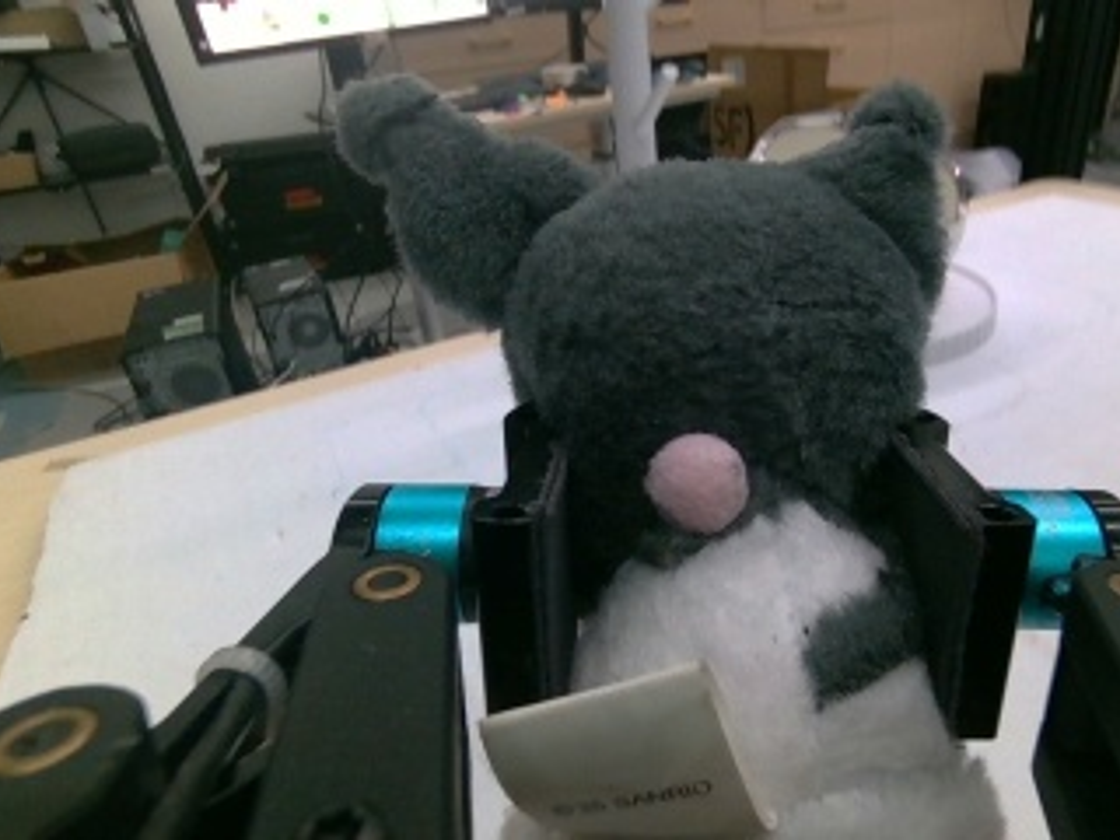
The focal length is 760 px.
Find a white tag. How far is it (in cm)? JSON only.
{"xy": [610, 757], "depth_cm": 6.8}
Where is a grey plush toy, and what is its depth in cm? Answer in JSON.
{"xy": [701, 295], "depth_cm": 8.5}
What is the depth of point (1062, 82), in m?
1.359
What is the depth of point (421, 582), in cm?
6.9
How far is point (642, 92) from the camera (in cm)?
36.8
